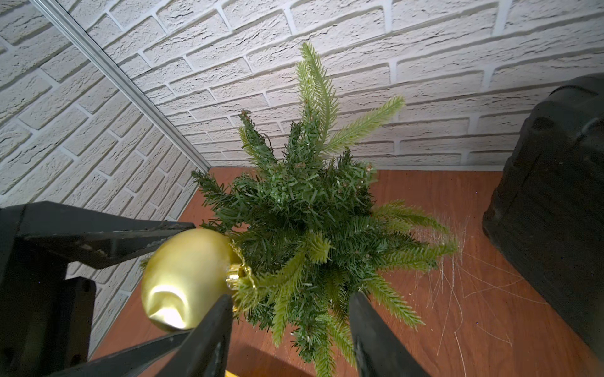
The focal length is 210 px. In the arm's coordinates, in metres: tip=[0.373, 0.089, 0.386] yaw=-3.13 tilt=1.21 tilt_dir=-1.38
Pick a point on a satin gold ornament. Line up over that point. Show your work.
Satin gold ornament: at (186, 277)
Where the gripper would land: (383, 360)
Error right in the picture ≈ -0.058 m
Error up in the picture ≈ 0.016 m
Picture right, in the arm's axes = (cos(yaw), sin(yaw)) = (cos(-3.13), sin(-3.13)) = (-1.000, -0.012)
Picture up, in the arm's axes = (-sin(yaw), cos(yaw)) = (0.012, -1.000)
Move = error right · picture right + error up · picture up = -0.058 · (-1.000, -0.012) + 0.016 · (0.012, -1.000) = (0.058, -0.015) m
Target = tip + move = (0.373, 0.089) + (0.058, -0.015) = (0.431, 0.074) m
Distance to move = √(0.058² + (-0.015)²) = 0.060 m
Lined up already (within 0.02 m)? 0.060 ≥ 0.02, so no
